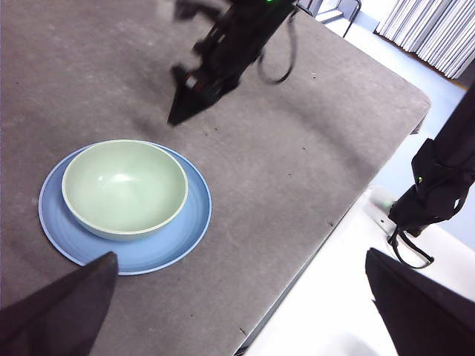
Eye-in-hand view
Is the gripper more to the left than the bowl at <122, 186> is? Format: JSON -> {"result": false}
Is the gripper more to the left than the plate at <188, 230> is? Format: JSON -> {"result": false}
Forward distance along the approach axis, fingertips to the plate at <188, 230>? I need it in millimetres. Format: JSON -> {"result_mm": 279}
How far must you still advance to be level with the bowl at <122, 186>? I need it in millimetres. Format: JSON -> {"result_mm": 309}
